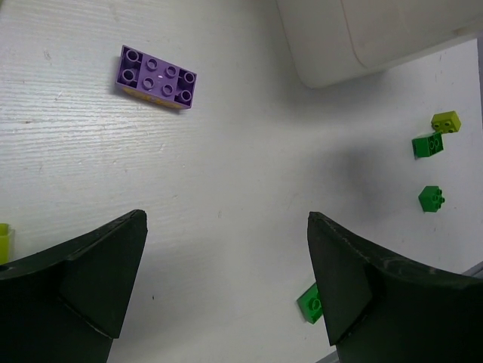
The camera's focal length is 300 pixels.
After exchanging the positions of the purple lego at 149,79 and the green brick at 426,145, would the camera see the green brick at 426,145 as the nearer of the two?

yes

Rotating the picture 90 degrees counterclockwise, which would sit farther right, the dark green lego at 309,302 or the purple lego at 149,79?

the dark green lego

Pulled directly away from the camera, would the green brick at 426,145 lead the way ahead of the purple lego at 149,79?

yes

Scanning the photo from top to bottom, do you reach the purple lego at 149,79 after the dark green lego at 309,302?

no

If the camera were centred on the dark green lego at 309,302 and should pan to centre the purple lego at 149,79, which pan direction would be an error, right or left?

right

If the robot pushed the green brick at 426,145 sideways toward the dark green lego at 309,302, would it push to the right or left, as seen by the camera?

left

